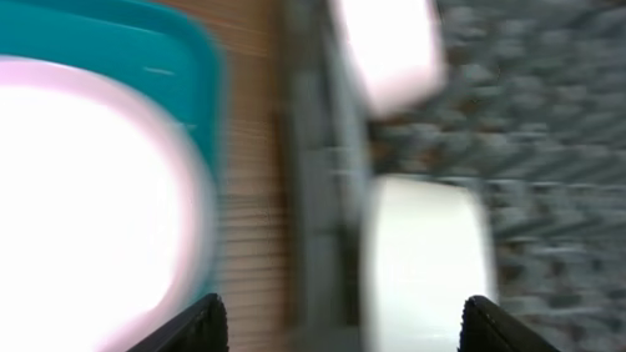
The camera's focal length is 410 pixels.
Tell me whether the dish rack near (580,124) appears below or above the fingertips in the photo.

above

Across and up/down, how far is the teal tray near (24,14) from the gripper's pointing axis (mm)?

207 millimetres left, then 54 millimetres up

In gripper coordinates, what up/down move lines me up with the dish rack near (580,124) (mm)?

62 millimetres down

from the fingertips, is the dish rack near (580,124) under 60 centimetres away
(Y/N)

Y

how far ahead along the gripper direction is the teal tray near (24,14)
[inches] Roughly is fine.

8 inches

